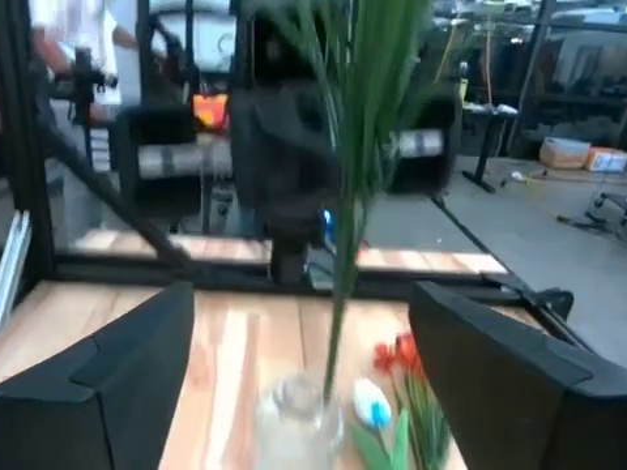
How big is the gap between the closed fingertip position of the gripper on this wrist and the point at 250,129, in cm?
11.5

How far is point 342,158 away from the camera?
17.0 centimetres

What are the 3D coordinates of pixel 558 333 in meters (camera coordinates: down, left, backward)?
(0.135, -0.332, -0.612)

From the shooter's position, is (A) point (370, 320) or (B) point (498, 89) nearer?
(A) point (370, 320)

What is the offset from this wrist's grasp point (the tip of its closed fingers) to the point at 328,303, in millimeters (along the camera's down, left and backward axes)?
(82, -20, -519)

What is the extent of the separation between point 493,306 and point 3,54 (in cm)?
73.8

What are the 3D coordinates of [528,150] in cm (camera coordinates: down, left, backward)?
(-91.7, -231.9, -483.2)

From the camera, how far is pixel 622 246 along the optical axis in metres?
3.375

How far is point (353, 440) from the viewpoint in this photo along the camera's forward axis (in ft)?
1.336

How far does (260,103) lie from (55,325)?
0.455 m

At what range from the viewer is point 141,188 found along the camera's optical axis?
0.685 feet

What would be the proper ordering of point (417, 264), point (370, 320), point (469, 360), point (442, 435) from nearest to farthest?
point (469, 360)
point (442, 435)
point (370, 320)
point (417, 264)

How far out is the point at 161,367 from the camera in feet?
0.262

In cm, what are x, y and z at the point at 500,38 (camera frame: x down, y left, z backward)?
(-197.6, -187.0, -441.9)

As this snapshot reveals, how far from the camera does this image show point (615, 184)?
182.07 inches

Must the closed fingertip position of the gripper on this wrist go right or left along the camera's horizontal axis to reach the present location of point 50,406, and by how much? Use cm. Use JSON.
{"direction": "left", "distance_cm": 3.0}

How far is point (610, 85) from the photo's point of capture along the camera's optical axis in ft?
15.005

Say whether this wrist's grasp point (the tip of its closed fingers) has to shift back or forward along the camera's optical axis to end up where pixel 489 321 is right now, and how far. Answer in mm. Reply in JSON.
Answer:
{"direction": "back", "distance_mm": 26}

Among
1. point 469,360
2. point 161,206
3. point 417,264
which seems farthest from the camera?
point 417,264

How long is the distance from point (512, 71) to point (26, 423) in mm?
5235

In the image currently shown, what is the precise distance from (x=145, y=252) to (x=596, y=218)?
4.145 metres

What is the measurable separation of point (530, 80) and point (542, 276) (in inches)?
106.37

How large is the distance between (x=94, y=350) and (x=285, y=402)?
0.283 metres

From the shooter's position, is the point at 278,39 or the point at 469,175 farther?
the point at 469,175

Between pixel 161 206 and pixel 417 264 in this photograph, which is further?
pixel 417 264

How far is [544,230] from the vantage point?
3537mm

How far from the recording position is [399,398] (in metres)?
0.465
